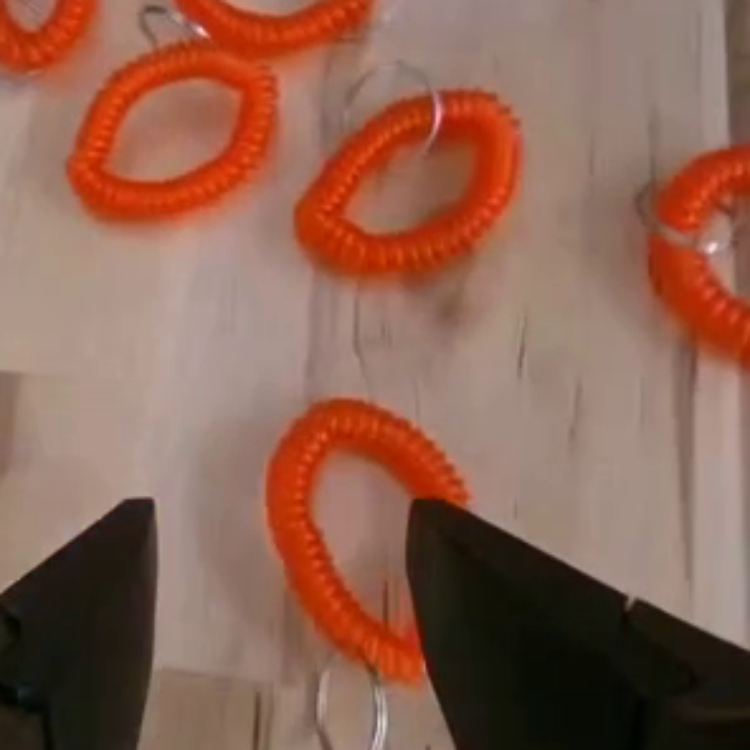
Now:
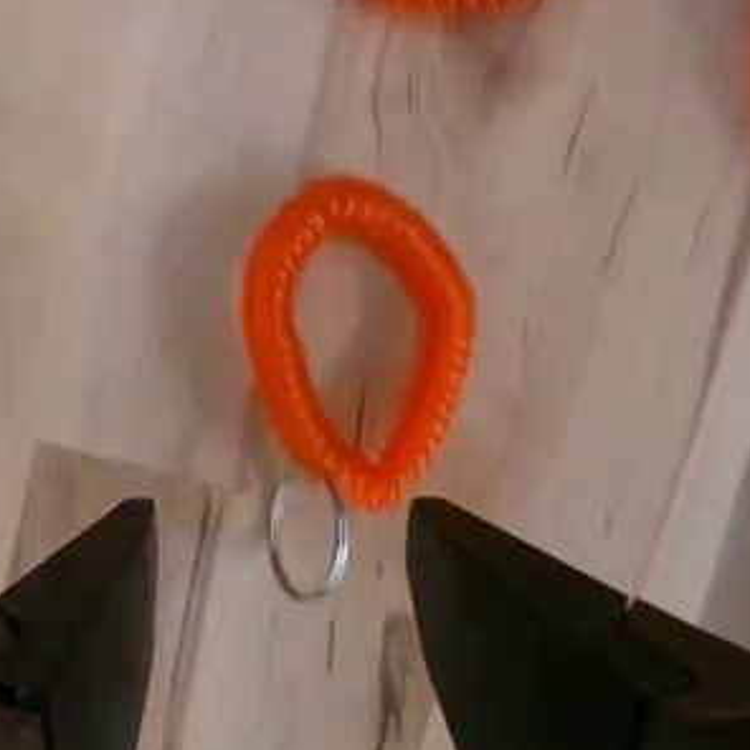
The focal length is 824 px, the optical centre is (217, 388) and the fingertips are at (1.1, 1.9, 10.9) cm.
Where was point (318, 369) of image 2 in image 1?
[340, 558]
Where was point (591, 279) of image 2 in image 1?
[563, 458]
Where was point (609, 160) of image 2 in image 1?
[553, 366]
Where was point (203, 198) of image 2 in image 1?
[229, 432]
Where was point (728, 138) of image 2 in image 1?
[646, 338]
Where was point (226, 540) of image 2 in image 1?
[279, 736]
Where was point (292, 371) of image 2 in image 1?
[317, 558]
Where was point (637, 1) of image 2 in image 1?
[544, 251]
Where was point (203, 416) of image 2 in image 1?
[247, 621]
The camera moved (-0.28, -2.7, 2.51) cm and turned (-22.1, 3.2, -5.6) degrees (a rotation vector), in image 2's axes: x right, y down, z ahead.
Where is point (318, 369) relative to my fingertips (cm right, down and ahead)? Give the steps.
Same point in image 1: (340, 558)
Lens distortion: small
With the camera's turn undone = (340, 558) rotated by (22.1, -3.2, 5.6) degrees = (291, 245)
Parallax in y = 245 − 369 = -124 px
Pixels from centre = 245 − 388 = -143 px
Depth = (focal length × move down − pixels from centre × move ahead) / parallax = (824 × (-2.7) − (-143) × 2.51) / (-124) = (-2224.8 − (-358.93)) / (-124) = -1865.87 / (-124) = 15.0 cm
Right of the camera = (x − centre x) × depth / focal length = (318 − 217) × 15.0 / 824 = 1.8 cm
Down from the camera = (y − centre y) × depth / focal length = (369 − 388) × 15.0 / 824 = -0.3 cm
Offset = (right, down, depth) − fingertips = (1.8, -0.3, 15.0) − (1.1, 1.9, 10.9) = (0.7, -2.2, 4.1) cm
Would the fingertips close on that exact spot? no
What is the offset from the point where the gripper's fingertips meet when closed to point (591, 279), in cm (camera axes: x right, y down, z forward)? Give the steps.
Same point in image 1: (563, 458)
Lens distortion: small
With the camera's turn undone = (563, 458) rotated by (22.1, -3.2, 5.6) degrees = (528, 167)
Parallax in y = 167 − 279 = -112 px
Pixels from centre = 167 − 388 = -221 px
Depth = (focal length × move down − pixels from centre × move ahead) / parallax = (824 × (-2.7) − (-221) × 2.51) / (-112) = (-2224.8 − (-554.71)) / (-112) = -1670.09 / (-112) = 14.9 cm
Right of the camera = (x − centre x) × depth / focal length = (591 − 217) × 14.9 / 824 = 6.8 cm
Down from the camera = (y − centre y) × depth / focal length = (279 − 388) × 14.9 / 824 = -2.0 cm
Offset = (right, down, depth) − fingertips = (6.8, -2.0, 14.9) − (1.1, 1.9, 10.9) = (5.7, -3.9, 4.0) cm
Would the fingertips close on that exact spot? no
